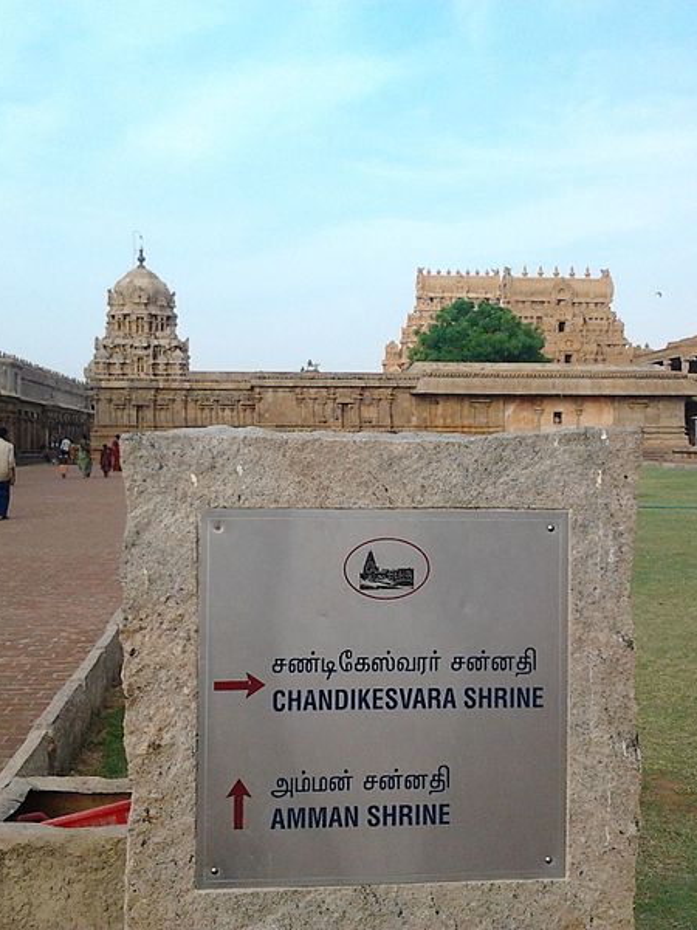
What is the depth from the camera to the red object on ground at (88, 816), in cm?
310.7
